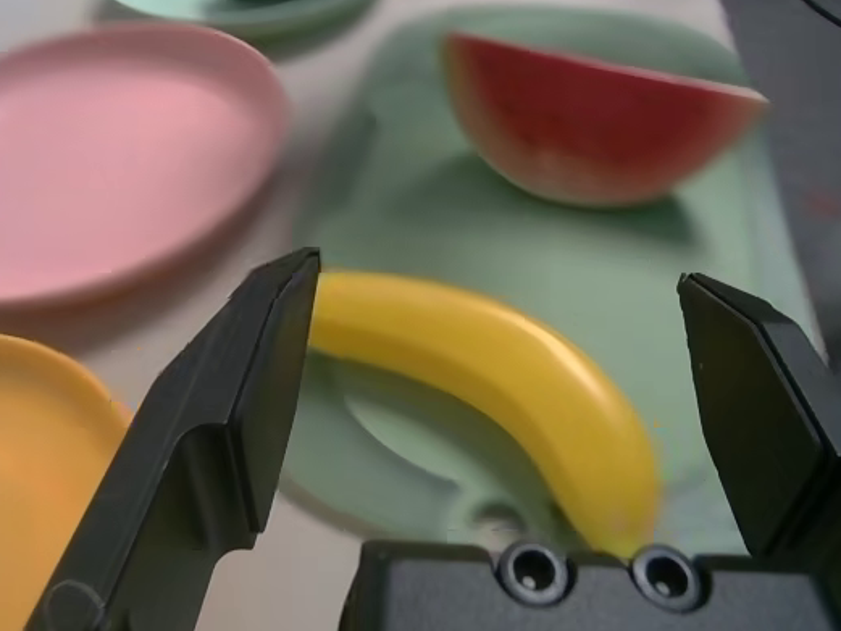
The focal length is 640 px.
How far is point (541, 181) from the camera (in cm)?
26.9
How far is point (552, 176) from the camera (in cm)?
26.6
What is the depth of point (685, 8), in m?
0.403
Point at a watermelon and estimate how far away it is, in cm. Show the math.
Pixel: (585, 133)
Opposite edges: (454, 107), (714, 156)
Apparent span = √((714 − 454)² + (156 − 107)²) = 265 px
Real span ≈ 10.4 cm
Depth = focal length × real span / apparent span = 640 × 10.4 / 265 = 25.1 cm
